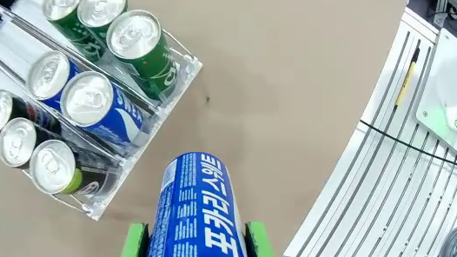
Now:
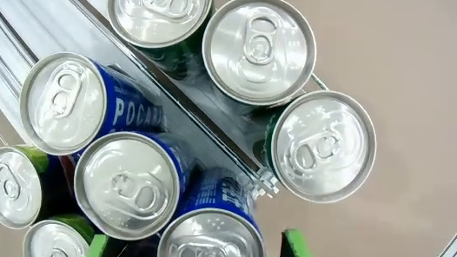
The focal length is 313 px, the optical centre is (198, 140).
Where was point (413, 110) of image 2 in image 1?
[265, 46]
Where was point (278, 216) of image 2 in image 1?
[176, 138]
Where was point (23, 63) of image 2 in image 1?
[8, 80]
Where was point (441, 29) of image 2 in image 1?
out of view
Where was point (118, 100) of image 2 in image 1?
moved
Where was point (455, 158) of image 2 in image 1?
[321, 71]
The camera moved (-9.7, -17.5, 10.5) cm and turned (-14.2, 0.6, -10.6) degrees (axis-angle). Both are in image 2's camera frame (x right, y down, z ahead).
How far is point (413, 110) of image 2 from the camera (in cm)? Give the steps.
Same point in image 1: (265, 46)
Lens distortion: too large to triangulate
Depth ≈ 26.2 cm
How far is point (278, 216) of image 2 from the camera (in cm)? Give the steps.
Same point in image 1: (176, 138)
Lens distortion: small
Without the rotation = (176, 138) rotated by (14.2, -0.6, 10.6) degrees = (180, 55)
Parallax in y = 55 − 216 = -161 px
Pixels from centre = 55 − 140 = -85 px
Depth = (focal length × move down − pixels from centre × move ahead) ÷ parallax = (313 × (-17.5) − (-85) × 10.5) ÷ (-161) = (-5477.5 − (-892.5)) ÷ (-161) = -4585 ÷ (-161) = 28.5 cm
